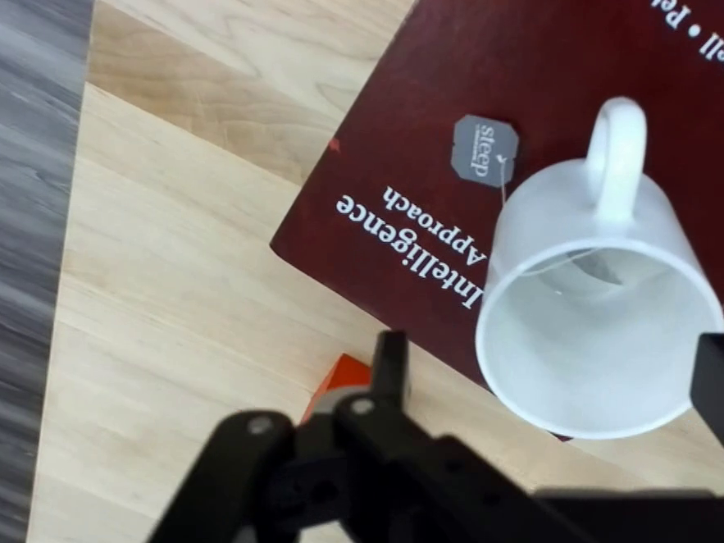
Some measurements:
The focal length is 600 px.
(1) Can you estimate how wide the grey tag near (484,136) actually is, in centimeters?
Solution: 2.6 centimeters
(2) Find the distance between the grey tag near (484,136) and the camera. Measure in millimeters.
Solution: 252 millimeters
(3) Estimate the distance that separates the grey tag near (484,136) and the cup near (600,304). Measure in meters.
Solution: 0.088 meters
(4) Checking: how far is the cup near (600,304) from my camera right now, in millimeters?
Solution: 264 millimeters
